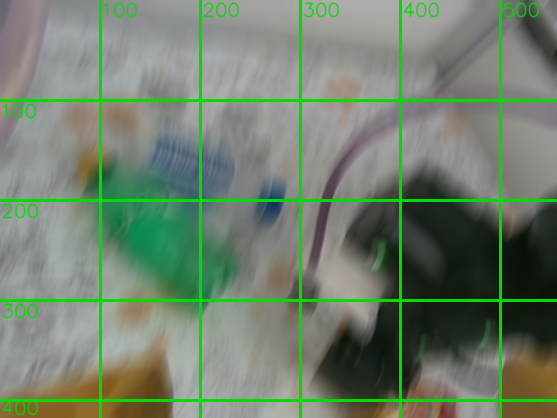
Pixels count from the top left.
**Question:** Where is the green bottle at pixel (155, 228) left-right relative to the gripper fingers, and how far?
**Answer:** From here, 14.2 centimeters to the left.

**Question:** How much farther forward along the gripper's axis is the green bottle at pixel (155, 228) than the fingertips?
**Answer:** Estimated 27.7 centimeters.

